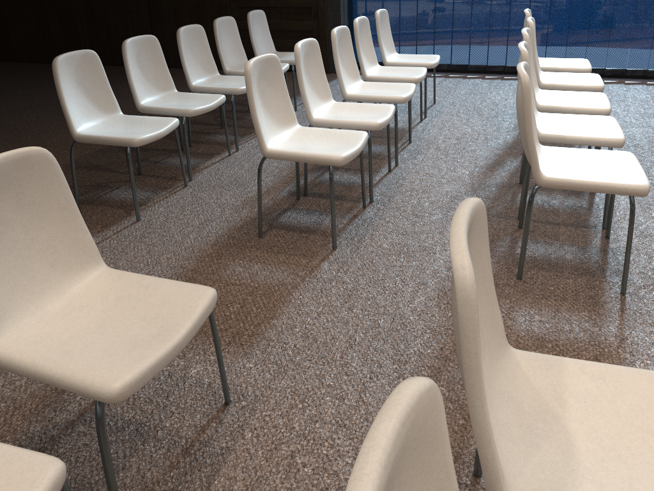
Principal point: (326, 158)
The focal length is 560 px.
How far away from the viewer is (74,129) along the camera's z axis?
124 inches

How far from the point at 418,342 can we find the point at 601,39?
5.05 meters

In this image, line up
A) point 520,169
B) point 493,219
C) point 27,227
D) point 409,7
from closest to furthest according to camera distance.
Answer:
point 27,227, point 493,219, point 520,169, point 409,7

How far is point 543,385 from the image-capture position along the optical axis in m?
1.24

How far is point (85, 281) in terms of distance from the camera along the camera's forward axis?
1.69m

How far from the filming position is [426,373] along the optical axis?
1.94 metres

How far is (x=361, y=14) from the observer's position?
22.1 ft

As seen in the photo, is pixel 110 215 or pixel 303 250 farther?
pixel 110 215

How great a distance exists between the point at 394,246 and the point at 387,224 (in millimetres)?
239

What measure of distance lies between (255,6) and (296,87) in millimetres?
1422

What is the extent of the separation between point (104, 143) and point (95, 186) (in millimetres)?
696

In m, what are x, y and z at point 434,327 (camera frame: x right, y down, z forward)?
(0.42, 0.65, 2.18)

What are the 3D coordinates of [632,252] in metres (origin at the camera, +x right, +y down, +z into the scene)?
(1.45, 0.44, 2.65)

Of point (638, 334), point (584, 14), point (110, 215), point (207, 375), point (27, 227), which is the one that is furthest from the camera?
point (584, 14)

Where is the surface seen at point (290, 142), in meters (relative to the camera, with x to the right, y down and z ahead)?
(-0.19, -0.09, 2.94)

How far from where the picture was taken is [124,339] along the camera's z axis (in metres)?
1.45

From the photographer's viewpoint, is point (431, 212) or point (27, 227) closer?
point (27, 227)

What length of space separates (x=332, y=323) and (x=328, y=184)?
4.68 ft

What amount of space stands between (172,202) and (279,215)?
0.70 metres

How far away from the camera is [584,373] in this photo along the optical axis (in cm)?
126

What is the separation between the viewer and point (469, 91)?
18.9 ft

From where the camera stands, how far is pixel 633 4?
5.78m
